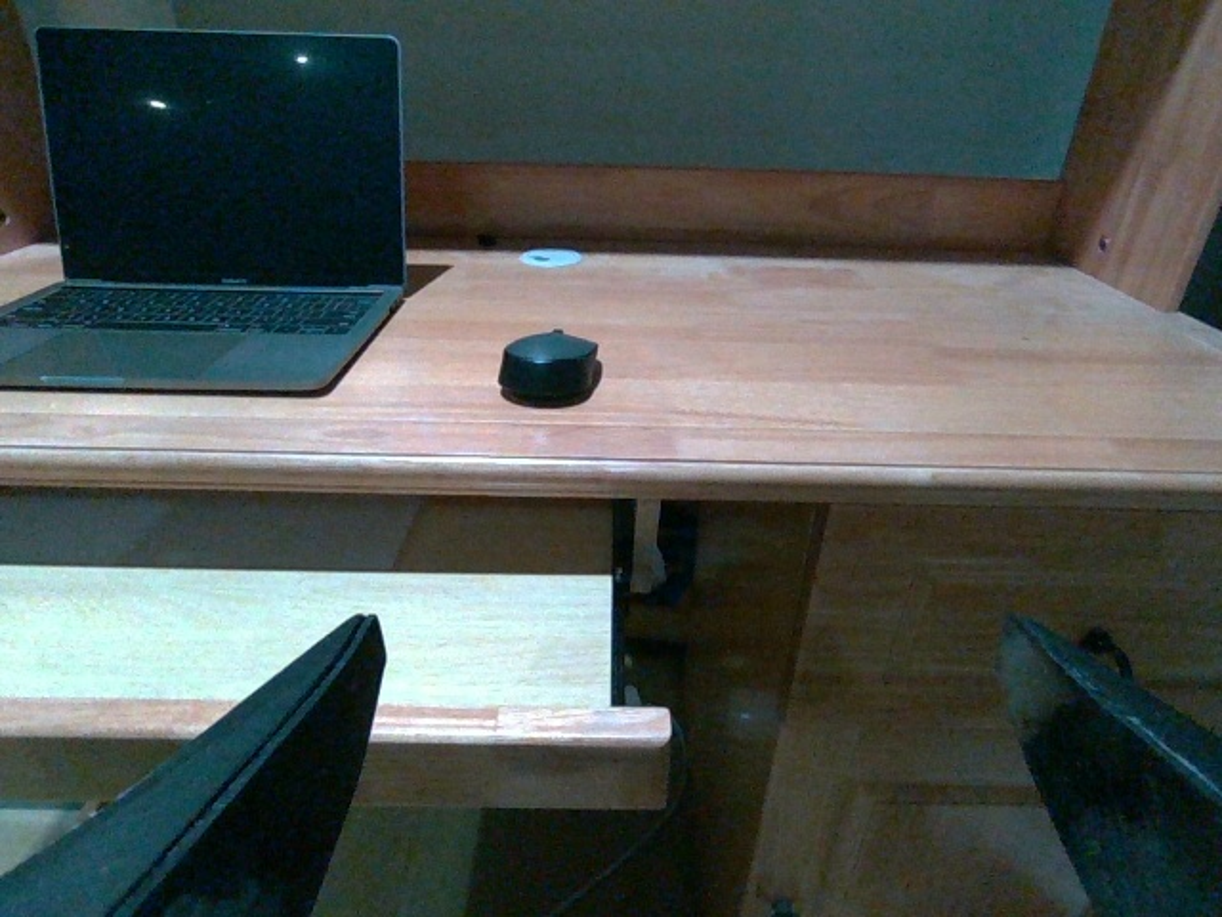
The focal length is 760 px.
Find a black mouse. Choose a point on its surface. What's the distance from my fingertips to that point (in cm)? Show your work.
Where the fingertips would meet: pixel (671, 638), depth: about 10.0 cm
Black mouse: pixel (548, 371), depth: about 46.5 cm
Forward = object depth - fingertip depth = 46.5 - 10.0 = 36.5 cm
Right of the fingertips: about -4.6 cm
Down from the fingertips: about -8.1 cm
Distance = sqrt(forward^2 + right^2 + down^2) = sqrt(36.5^2 + (-4.6)^2 + (-8.1)^2) = 37.7 cm
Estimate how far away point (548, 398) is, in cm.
47.4
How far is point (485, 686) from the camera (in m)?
0.368
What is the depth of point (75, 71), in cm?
62.0
